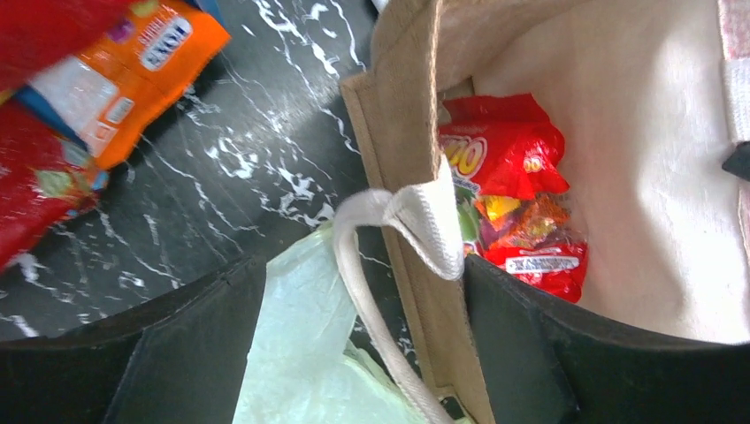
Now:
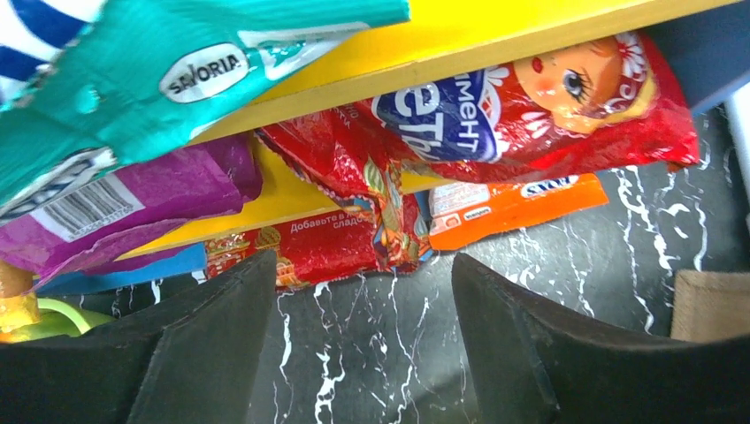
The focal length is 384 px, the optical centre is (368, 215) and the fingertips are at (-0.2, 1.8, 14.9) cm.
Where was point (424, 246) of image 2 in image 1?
[94, 169]
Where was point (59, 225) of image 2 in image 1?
out of view
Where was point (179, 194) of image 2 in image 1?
out of view
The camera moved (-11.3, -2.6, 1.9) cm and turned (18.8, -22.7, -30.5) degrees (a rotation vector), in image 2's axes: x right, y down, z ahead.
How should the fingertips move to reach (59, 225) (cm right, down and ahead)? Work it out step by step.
Same point in image 1: out of view, so can't triangulate
Depth by eye ~ 18.3 cm
Right of the camera ~ -15.0 cm
Down from the camera ~ 0.5 cm
From the fingertips = (right, down, depth) - fingertips = (-15.0, 0.5, 18.3) - (-0.2, 1.8, 14.9) = (-14.8, -1.3, 3.4) cm
Would the fingertips close on that exact spot? no
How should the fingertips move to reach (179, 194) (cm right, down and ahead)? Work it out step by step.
Same point in image 1: out of view, so can't triangulate
Depth by eye ~ 18.4 cm
Right of the camera = (x - centre x) * depth / focal length = (179 - 368) * 18.4 / 384 = -9.1 cm
Down from the camera = (y - centre y) * depth / focal length = (194 - 215) * 18.4 / 384 = -1.0 cm
From the fingertips = (right, down, depth) - fingertips = (-9.1, -1.0, 18.4) - (-0.2, 1.8, 14.9) = (-8.9, -2.8, 3.5) cm
Would the fingertips close on that exact spot? no
